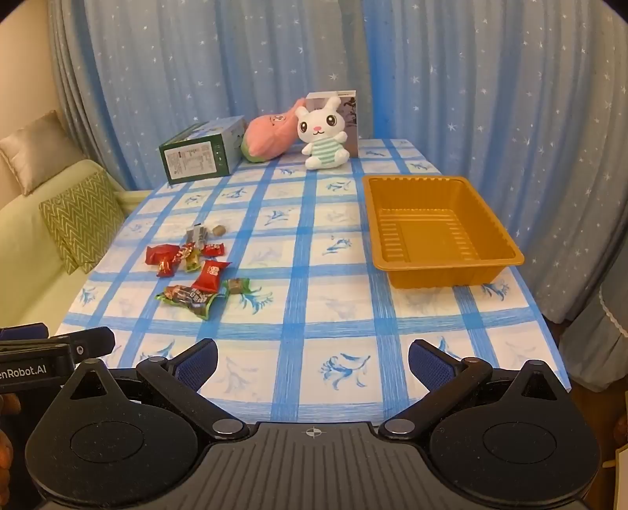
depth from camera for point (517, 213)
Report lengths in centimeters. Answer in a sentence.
The depth of point (517, 213) is 95.1 cm.
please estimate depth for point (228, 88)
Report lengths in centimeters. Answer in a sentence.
The camera is separated from point (228, 88) by 94.8 cm.
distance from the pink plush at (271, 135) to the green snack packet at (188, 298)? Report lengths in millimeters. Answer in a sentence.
distance from the pink plush at (271, 135) to the green snack packet at (188, 298) is roughly 555 mm
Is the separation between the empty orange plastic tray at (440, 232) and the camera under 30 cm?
no
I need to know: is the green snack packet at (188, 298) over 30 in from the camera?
no
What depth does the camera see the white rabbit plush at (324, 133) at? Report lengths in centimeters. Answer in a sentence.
The white rabbit plush at (324, 133) appears at a camera distance of 67.7 cm.
